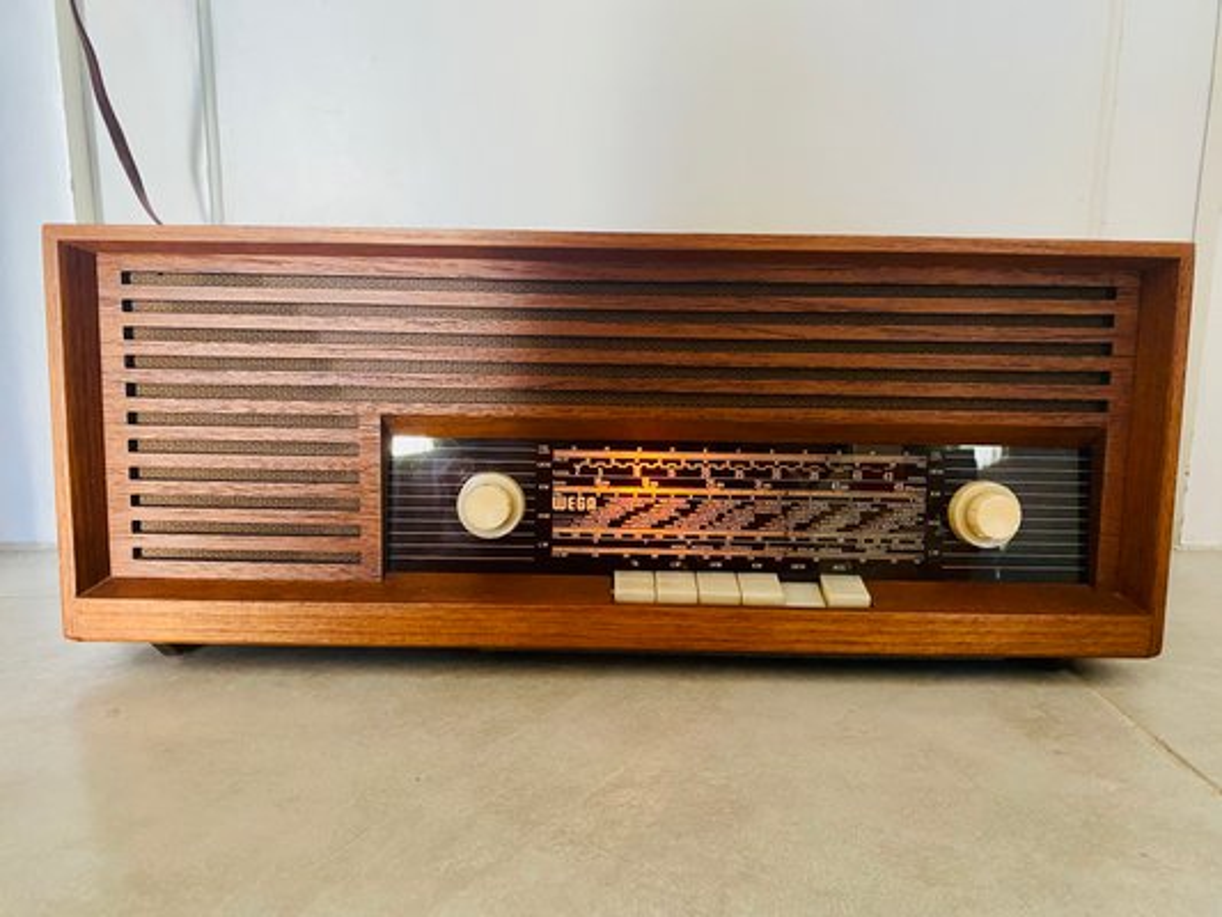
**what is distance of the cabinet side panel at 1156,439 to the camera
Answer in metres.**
0.476 metres

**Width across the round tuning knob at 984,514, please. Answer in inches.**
1.4 inches

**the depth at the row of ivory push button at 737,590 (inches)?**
19.1 inches

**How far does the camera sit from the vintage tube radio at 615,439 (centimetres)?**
50.2 centimetres

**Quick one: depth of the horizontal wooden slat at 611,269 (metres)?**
0.489 metres

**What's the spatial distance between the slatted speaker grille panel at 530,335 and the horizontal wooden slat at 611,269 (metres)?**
0.053 metres

